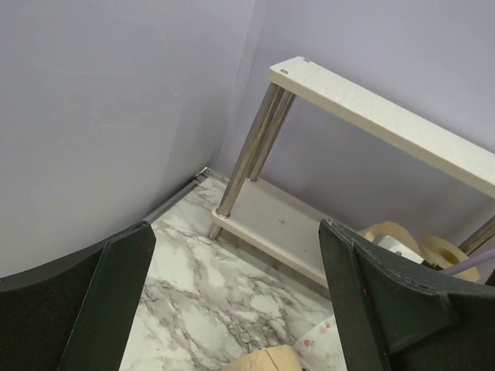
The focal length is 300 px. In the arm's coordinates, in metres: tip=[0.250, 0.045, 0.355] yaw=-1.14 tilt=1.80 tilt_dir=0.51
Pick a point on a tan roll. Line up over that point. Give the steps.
Tan roll: pixel (389, 228)
Where the gripper would land: below the image
Error right in the image ≈ 0.305 m
Error up in the image ≈ 0.250 m
Image right, in the arm's axes = (cos(yaw), sin(yaw)) = (cos(-1.14), sin(-1.14)) = (0.418, -0.909)
Image up, in the arm's axes = (-sin(yaw), cos(yaw)) = (0.909, 0.418)
Move = error right * image right + error up * image up = 0.305 * (0.418, -0.909) + 0.250 * (0.909, 0.418) = (0.355, -0.173) m
Goal = tip + move = (0.250, 0.045) + (0.355, -0.173) = (0.605, -0.128) m
Length of the move = sqrt(0.355^2 + (-0.173)^2) = 0.395 m
Lined up already (within 0.02 m)? 0.395 >= 0.02, so no
